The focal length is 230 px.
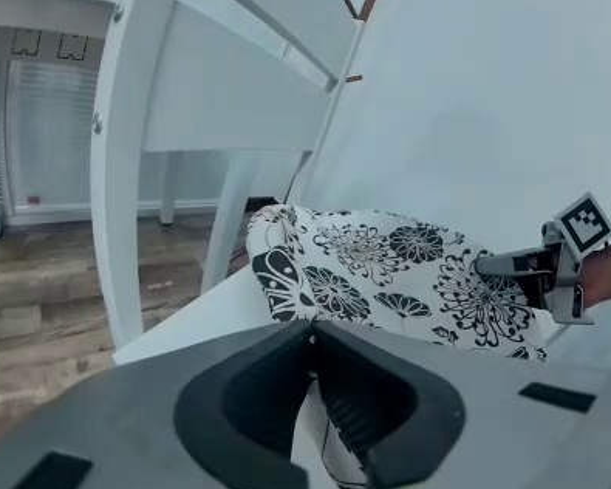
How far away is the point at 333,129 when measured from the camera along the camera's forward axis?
1109 mm

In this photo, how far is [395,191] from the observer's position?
984 millimetres

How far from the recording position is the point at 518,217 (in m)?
0.689

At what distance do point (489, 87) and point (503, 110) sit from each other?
10.8cm

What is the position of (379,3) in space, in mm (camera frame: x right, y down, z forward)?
(382, -1179, 766)

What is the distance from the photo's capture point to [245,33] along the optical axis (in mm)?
732

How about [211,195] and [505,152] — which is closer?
[505,152]

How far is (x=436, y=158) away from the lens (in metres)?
0.838

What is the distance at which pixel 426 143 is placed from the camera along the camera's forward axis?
850 mm

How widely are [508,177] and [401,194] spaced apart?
1.437 feet

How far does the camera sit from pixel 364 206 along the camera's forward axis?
1093mm

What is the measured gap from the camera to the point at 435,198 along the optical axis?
880 millimetres

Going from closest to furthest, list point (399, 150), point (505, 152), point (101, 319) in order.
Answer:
point (101, 319)
point (505, 152)
point (399, 150)

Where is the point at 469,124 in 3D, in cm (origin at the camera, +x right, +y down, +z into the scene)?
(64.8, -44.7, 72.4)

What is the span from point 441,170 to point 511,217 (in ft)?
1.072

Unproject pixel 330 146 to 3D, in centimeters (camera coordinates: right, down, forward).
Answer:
(13.1, -51.1, 114.1)

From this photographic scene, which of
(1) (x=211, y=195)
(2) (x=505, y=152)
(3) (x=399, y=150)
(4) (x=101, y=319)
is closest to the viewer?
(4) (x=101, y=319)

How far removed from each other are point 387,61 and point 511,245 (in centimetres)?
95.7

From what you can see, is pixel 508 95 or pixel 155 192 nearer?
pixel 508 95

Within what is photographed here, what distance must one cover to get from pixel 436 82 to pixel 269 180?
1.024m

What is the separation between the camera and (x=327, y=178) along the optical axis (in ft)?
3.928

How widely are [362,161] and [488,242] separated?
0.648 meters

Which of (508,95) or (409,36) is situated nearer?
(508,95)
